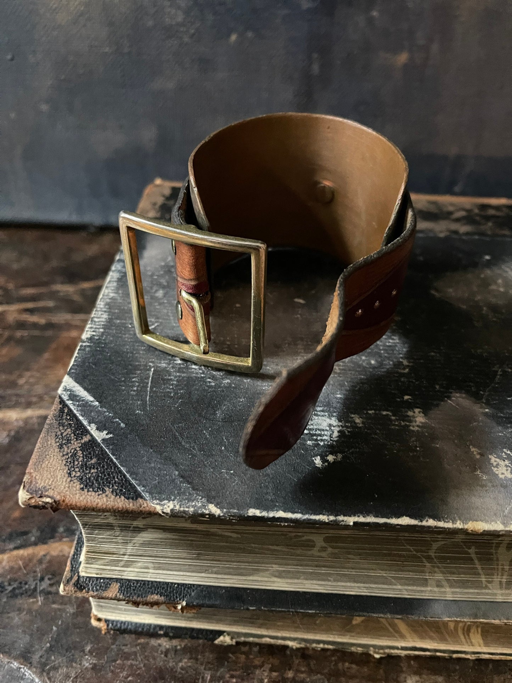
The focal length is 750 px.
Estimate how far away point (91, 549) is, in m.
0.203
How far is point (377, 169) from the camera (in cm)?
23.5
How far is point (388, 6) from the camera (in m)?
0.267
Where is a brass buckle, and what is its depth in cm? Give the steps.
Pixel: (201, 241)
Opposite edges: (123, 211), (262, 364)
Size in pixels = √((262 − 123)² + (364 − 211)²) = 207 px
True size ≈ 5.6 cm
Distance = focal length × true size ÷ size in pixels = 750 × 5.6 ÷ 207 = 20.3 cm
